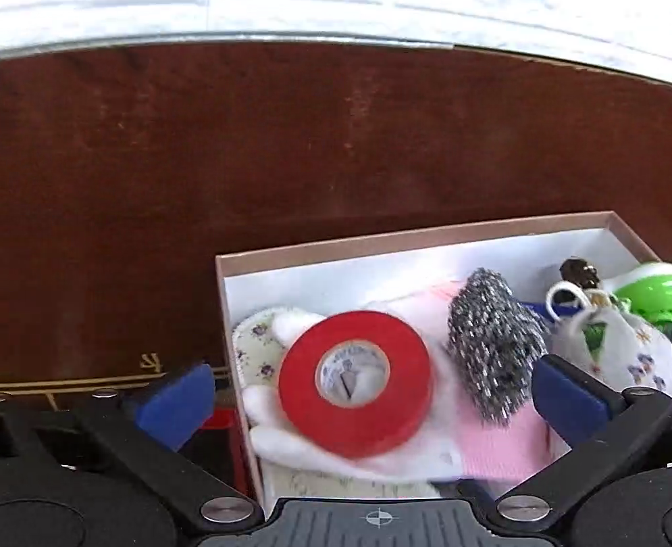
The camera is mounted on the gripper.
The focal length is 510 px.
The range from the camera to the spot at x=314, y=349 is 0.250 m.
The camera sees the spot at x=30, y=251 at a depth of 0.253 m.
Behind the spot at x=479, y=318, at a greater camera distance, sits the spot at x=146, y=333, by 0.085 m.
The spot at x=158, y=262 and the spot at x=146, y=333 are 0.058 m apart.
